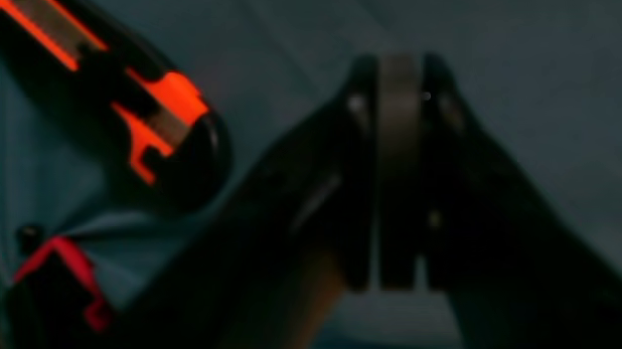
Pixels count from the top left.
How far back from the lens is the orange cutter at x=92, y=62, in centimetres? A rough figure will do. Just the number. 23
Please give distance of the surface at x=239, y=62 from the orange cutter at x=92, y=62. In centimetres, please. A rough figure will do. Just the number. 6
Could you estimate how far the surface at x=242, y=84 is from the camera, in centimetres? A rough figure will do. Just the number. 23
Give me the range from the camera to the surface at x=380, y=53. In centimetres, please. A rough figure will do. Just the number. 21
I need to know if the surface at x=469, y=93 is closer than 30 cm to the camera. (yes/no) yes
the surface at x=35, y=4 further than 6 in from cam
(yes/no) yes
